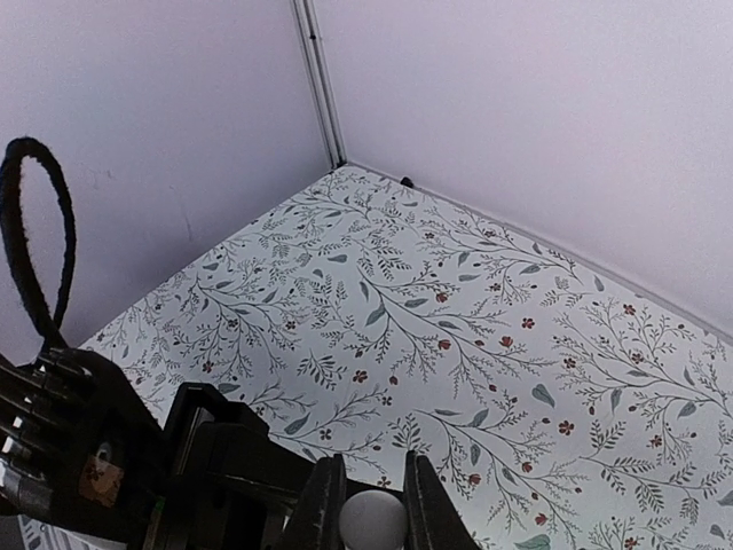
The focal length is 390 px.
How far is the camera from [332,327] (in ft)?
1.64

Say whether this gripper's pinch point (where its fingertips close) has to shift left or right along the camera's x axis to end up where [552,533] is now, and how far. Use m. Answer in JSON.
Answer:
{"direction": "right", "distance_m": 0.167}

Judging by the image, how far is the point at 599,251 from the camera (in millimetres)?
499

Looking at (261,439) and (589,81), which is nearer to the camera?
(261,439)

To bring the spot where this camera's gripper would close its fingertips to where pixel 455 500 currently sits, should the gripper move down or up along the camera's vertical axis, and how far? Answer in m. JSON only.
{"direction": "down", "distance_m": 0.162}

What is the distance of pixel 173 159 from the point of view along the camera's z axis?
608 mm

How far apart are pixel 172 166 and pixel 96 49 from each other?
249mm

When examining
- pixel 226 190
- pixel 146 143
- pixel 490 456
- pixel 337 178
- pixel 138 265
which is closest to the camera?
pixel 490 456

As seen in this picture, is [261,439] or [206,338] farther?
[206,338]

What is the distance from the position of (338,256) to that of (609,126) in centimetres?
42.5

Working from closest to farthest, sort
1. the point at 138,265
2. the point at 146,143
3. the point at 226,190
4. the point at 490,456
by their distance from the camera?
the point at 490,456
the point at 146,143
the point at 138,265
the point at 226,190

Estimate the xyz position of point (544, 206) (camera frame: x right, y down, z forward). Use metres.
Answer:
(0.263, -0.098, 0.535)

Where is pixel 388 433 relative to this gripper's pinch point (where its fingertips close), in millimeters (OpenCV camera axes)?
(20, 115, 289)

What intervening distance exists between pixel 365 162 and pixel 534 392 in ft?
1.92

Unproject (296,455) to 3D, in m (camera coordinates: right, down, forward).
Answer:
(-0.024, 0.061, 0.120)

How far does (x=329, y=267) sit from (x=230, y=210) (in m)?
0.29

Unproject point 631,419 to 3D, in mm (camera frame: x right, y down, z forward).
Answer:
(282, 157, 331)

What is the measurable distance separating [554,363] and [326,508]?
1.332 ft

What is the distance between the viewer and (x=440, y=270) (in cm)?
53.8

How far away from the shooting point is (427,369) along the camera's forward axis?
43.1 cm

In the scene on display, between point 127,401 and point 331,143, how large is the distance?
815 mm

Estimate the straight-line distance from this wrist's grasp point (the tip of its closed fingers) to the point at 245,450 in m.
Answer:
0.05

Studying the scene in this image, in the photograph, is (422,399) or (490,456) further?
(422,399)

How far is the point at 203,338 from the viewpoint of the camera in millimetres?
517

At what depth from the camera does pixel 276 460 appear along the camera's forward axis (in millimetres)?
117

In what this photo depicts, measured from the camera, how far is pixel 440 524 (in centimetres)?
6.1

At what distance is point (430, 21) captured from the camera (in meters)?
0.48
